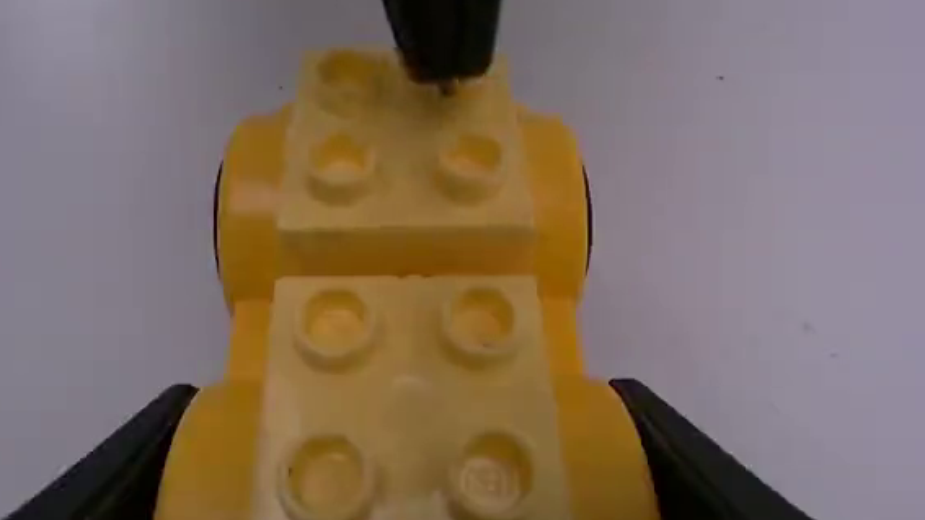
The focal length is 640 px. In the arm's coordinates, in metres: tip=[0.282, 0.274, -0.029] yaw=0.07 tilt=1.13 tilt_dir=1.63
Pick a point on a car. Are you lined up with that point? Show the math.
Car: pixel (410, 416)
Spot straight below the gripper: (412, 419)
Gap right in the image: about -0.001 m
Gap up in the image: about -0.009 m
Image right, in the arm's axes = (cos(yaw), sin(yaw)) = (cos(0.07), sin(0.07)) = (0.998, 0.070)
Image up, in the arm's axes = (-sin(yaw), cos(yaw)) = (-0.070, 0.998)
Move = gap right * image right + gap up * image up = -0.001 * (0.998, 0.070) + (-0.009) * (-0.070, 0.998) = (0.000, -0.009) m
New position = tip + move = (0.282, 0.274) + (0.000, -0.009) = (0.282, 0.265) m
Length of the move = sqrt(0.000^2 + (-0.009)^2) = 0.009 m
Lined up (within 0.02 m)? 0.009 < 0.02, so yes
